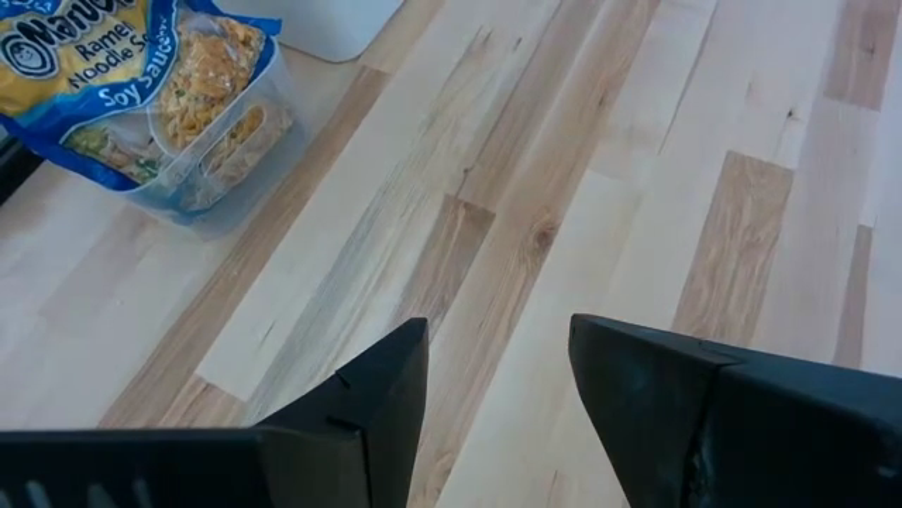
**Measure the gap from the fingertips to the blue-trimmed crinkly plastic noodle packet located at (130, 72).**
9.8 in

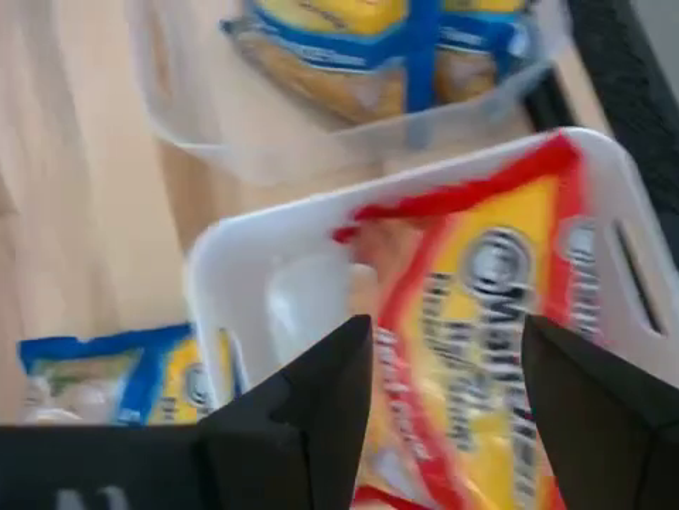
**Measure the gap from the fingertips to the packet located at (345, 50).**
6.6 in

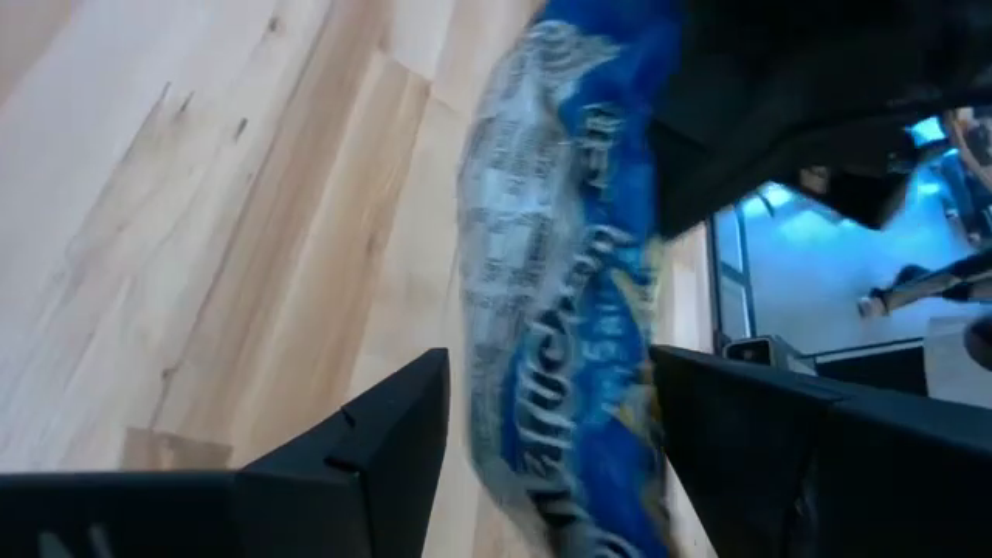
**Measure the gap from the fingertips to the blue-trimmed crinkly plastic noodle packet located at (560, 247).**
1.2 in

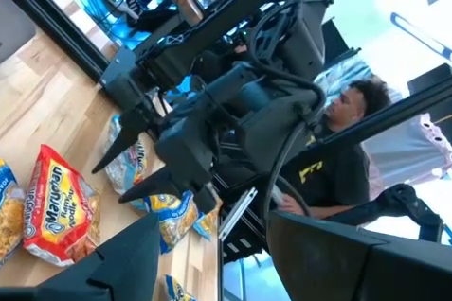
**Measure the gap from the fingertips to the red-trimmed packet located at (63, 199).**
11.4 in

